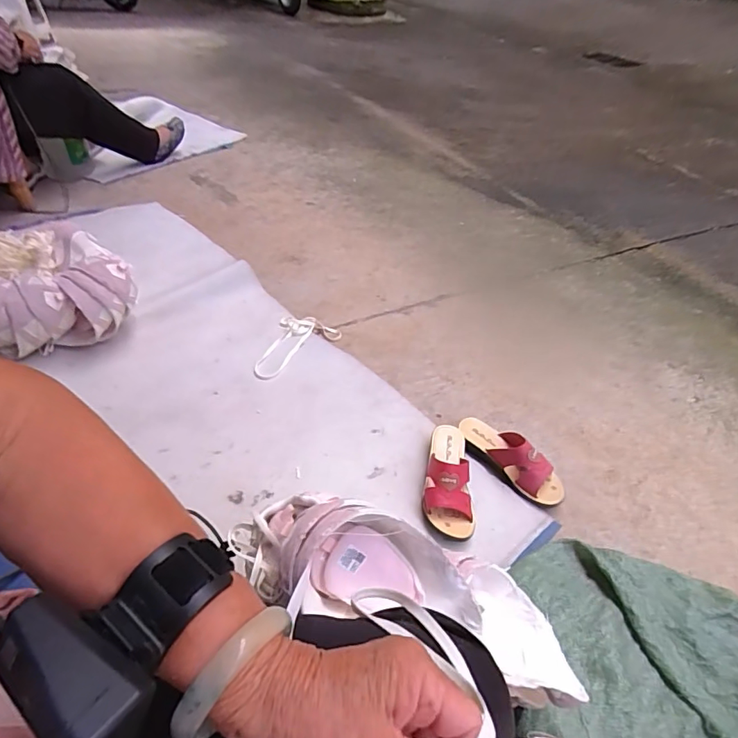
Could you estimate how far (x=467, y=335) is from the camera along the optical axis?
123.9cm

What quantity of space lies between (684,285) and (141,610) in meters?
1.75

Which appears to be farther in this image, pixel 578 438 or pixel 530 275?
pixel 530 275

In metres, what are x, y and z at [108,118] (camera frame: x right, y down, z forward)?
(-0.846, -0.814, 1.579)

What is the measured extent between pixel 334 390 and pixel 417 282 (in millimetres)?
508

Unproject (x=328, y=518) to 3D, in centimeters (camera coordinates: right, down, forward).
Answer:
(-4.4, 16.1, 52.2)

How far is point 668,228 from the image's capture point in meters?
1.84

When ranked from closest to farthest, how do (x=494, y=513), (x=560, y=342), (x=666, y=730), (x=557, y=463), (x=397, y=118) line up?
(x=666, y=730)
(x=494, y=513)
(x=557, y=463)
(x=560, y=342)
(x=397, y=118)

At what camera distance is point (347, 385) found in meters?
1.05

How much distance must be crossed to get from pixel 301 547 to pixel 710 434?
3.292 ft

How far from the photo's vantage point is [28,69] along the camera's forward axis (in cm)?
138.5

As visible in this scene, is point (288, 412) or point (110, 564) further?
point (288, 412)

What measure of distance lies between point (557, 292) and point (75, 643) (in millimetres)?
1472

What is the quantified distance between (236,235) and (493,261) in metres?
0.81

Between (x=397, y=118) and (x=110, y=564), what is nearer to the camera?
(x=110, y=564)

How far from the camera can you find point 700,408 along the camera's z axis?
1.14 metres

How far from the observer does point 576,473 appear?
961 mm

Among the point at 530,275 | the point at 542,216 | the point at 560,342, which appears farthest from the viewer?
the point at 542,216

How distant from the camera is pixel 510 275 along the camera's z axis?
1.50 m

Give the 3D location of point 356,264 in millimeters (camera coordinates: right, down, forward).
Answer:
(-36, -310, 1446)

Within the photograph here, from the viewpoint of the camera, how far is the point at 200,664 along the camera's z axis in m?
0.21

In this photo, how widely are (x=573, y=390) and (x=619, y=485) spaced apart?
0.817 ft

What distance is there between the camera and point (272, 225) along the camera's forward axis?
1.57 m
